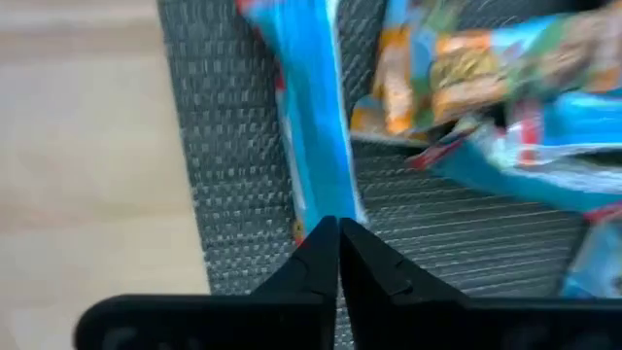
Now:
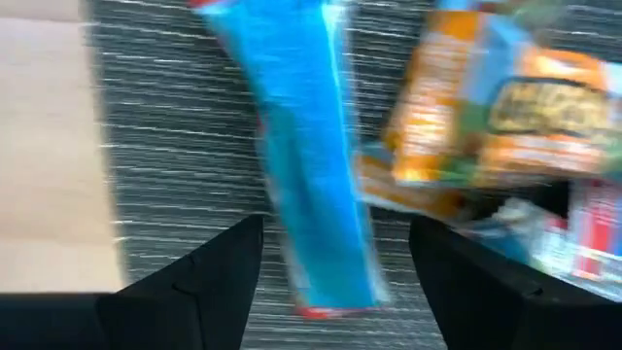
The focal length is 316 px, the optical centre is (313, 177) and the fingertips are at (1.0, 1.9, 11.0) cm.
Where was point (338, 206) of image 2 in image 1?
[333, 137]
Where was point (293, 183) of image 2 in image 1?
[303, 123]
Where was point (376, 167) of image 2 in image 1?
[368, 116]
